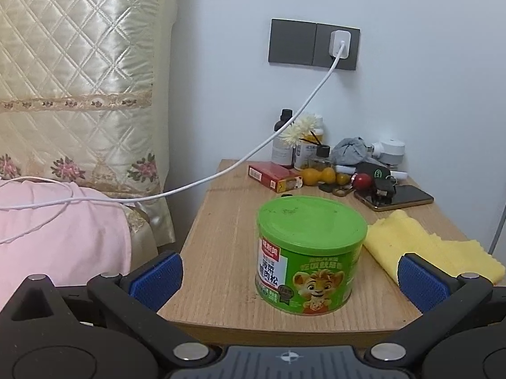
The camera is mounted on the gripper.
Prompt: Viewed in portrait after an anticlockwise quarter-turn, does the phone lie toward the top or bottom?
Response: Top.

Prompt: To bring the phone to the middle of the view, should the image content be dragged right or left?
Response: Left.

